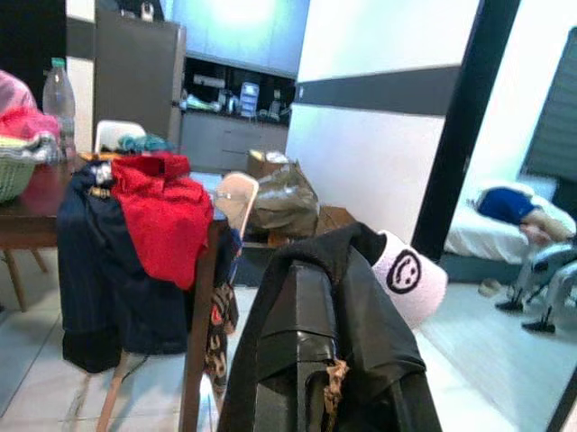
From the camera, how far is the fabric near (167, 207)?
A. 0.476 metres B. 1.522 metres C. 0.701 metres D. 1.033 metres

C

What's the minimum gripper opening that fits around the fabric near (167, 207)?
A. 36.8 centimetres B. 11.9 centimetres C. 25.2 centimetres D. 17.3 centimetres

D

